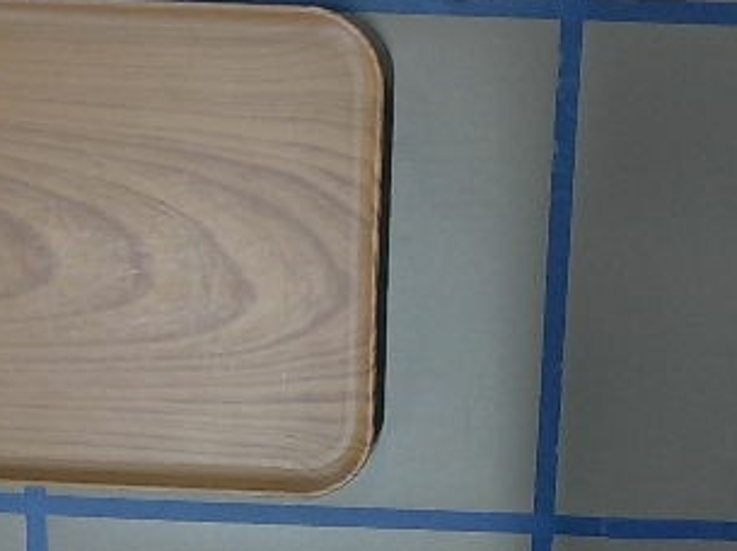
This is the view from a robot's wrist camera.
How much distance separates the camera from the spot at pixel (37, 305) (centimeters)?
52.6 cm

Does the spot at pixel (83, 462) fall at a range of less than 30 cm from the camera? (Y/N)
N

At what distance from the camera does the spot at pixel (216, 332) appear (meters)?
0.522 m

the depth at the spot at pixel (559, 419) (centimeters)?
51.9 cm

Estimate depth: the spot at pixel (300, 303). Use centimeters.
51.6 cm

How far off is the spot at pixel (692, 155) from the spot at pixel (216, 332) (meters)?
0.230 m

